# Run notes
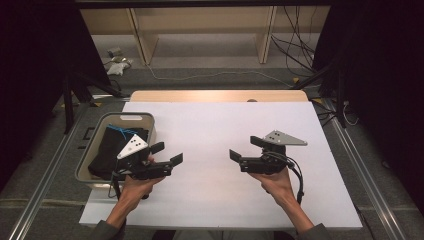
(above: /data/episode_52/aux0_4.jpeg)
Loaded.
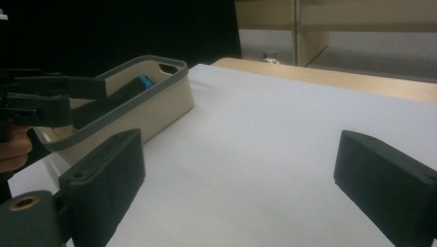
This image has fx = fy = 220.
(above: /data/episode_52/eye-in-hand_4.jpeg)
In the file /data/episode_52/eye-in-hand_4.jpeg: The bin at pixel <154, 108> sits 39 cm from the camera.
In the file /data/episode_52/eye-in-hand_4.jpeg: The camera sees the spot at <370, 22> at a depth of 132 cm.
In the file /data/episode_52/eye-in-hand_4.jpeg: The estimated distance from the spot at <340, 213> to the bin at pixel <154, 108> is 31 cm.
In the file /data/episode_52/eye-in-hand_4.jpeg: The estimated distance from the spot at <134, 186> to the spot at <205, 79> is 49 cm.
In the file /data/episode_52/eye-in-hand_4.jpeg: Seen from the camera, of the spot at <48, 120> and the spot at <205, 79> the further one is the spot at <205, 79>.
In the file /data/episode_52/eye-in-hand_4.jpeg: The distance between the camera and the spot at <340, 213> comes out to 23 cm.
